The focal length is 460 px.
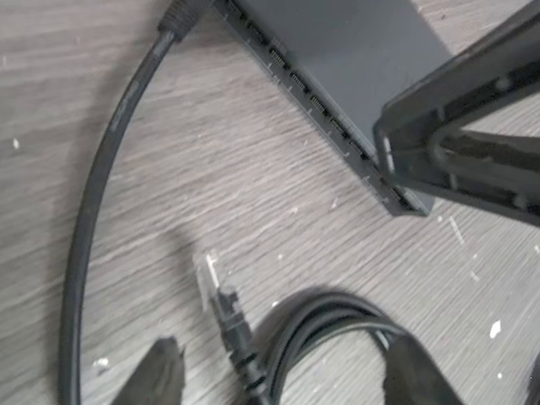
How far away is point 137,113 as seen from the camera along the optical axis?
0.575 ft

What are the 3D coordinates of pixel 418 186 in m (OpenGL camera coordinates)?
(0.036, 0.004, -0.111)

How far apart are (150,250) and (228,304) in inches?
1.41

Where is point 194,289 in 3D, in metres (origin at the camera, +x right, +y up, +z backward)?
(-0.028, -0.028, -0.180)

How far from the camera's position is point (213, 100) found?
195 mm

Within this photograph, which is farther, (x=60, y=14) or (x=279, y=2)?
(x=279, y=2)

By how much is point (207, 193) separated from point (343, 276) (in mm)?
78

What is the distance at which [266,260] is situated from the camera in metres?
0.200

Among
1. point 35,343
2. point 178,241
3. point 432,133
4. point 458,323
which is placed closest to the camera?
point 432,133

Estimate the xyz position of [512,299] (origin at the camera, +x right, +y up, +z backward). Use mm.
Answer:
(154, -54, -305)

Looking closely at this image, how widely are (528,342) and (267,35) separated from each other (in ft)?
0.808

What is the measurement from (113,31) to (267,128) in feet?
0.255

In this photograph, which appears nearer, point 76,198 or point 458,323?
point 76,198

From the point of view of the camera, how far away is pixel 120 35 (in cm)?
17.4

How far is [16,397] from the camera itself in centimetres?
14.5

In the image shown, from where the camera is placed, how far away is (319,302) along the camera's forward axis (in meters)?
0.210

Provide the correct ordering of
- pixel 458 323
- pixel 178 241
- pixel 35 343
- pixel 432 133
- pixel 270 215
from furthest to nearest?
pixel 458 323
pixel 270 215
pixel 178 241
pixel 35 343
pixel 432 133

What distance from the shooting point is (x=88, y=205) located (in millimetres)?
156

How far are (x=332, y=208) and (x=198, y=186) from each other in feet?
0.234

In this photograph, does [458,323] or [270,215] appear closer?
[270,215]

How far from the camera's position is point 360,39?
0.221 metres

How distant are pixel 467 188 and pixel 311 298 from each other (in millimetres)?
113

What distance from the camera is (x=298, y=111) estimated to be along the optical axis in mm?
223
